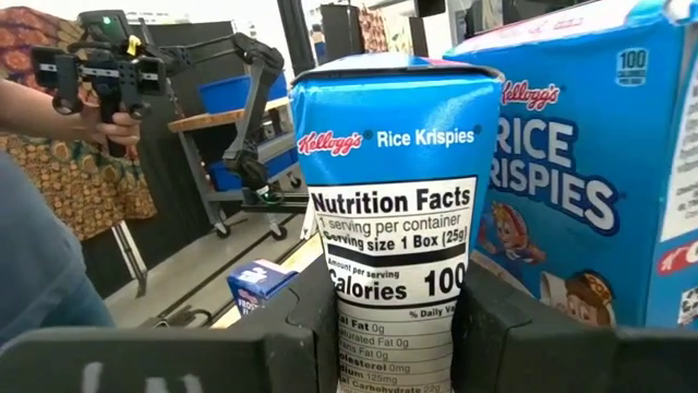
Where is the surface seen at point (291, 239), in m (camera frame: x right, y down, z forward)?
(-0.443, 0.309, 2.639)

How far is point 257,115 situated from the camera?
2.677ft

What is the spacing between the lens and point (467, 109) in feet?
0.212

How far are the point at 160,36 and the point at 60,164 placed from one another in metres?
1.040

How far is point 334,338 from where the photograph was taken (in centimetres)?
8.3

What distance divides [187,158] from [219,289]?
1.018m

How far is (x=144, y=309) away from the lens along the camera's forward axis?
2103 millimetres

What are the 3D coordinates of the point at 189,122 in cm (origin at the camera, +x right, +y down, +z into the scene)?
(-105.2, -48.9, 228.4)

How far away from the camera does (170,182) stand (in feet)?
8.124

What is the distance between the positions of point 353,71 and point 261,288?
292mm

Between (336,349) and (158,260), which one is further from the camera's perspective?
(158,260)

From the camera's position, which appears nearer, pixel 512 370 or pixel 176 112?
pixel 512 370

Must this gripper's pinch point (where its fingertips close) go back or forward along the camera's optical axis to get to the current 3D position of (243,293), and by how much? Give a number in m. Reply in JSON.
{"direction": "forward", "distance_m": 0.238}

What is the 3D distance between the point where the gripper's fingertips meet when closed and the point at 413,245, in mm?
37

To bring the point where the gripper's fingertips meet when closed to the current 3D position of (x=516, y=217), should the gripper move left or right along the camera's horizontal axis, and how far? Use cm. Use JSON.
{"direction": "right", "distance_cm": 4.1}

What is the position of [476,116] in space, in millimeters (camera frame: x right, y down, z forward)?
(23, -15, 66)

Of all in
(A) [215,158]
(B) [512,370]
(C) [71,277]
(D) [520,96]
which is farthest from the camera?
(A) [215,158]

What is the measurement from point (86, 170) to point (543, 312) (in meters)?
2.451

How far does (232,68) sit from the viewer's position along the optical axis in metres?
2.814

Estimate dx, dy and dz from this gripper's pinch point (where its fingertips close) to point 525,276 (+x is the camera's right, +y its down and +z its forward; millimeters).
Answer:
(45, 7, 4)

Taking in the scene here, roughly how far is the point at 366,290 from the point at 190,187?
281.2 cm

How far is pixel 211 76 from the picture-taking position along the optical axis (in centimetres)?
263.4

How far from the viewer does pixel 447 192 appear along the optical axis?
0.070 metres

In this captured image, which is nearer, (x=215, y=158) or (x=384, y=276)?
(x=384, y=276)

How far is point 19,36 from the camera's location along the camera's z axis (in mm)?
1750

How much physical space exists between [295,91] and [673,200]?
3.09 inches

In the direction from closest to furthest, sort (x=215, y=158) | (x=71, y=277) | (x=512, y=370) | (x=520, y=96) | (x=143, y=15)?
(x=512, y=370) → (x=520, y=96) → (x=71, y=277) → (x=143, y=15) → (x=215, y=158)
